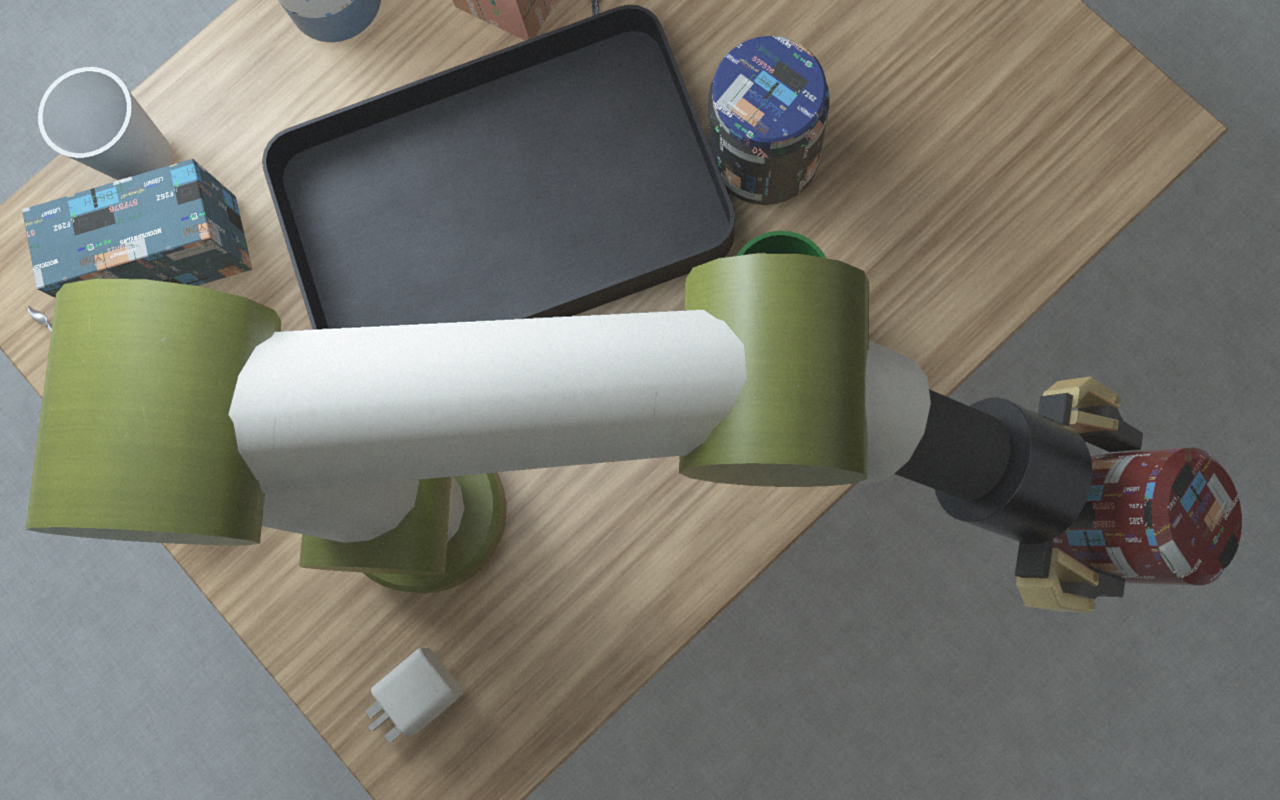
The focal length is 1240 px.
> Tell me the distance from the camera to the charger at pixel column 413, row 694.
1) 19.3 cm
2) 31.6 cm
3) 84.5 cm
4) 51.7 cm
3
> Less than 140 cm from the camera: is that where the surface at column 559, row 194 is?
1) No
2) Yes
2
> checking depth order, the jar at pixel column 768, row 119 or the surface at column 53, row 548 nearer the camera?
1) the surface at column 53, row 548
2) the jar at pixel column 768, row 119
2
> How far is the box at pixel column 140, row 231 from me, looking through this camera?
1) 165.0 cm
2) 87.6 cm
2
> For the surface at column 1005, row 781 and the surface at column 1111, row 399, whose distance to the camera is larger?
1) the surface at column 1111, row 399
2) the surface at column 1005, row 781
2
